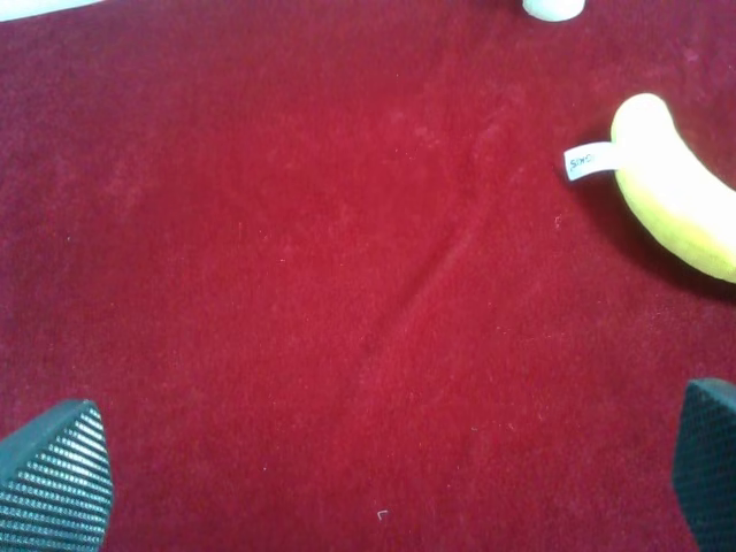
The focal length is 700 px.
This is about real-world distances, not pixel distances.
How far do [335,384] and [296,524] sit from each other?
78mm

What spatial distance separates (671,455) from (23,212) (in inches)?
16.63

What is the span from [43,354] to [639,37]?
486 millimetres

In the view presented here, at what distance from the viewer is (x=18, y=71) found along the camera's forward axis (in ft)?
1.80

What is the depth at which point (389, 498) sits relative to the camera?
35.9 cm

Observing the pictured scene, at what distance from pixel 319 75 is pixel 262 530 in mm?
338

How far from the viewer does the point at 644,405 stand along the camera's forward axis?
0.39 meters

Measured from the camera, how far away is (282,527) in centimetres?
35.2

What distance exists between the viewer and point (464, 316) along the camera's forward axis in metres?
0.42

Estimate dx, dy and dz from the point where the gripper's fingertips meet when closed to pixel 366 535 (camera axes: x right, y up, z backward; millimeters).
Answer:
(-6, -100, -230)

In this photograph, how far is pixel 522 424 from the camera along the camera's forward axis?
1.246 feet

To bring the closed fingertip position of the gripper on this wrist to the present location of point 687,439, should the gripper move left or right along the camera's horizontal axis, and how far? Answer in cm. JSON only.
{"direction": "right", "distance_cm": 4.8}

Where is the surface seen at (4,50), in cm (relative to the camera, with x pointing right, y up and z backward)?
(-29.4, 18.2, -56.5)

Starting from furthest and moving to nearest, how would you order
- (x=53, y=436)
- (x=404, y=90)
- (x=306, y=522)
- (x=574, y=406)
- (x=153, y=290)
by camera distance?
1. (x=404, y=90)
2. (x=153, y=290)
3. (x=574, y=406)
4. (x=306, y=522)
5. (x=53, y=436)

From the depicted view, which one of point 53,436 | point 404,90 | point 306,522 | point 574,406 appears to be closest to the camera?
point 53,436

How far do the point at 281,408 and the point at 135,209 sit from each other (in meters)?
0.18

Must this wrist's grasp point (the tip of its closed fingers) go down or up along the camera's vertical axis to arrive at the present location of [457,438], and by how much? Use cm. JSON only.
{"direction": "down", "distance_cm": 5.9}

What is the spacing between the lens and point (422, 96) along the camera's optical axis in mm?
524

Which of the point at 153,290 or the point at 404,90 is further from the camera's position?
the point at 404,90

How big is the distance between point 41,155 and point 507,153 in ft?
1.07

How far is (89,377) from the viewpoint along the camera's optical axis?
401mm

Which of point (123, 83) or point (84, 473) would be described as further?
point (123, 83)

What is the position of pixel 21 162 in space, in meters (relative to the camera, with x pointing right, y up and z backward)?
(-0.245, 0.080, -0.495)

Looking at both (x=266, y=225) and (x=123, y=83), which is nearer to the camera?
(x=266, y=225)

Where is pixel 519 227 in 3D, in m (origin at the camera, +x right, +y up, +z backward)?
(0.095, 0.033, -0.454)

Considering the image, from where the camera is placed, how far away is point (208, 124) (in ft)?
1.68

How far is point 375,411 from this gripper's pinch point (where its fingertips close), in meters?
0.27
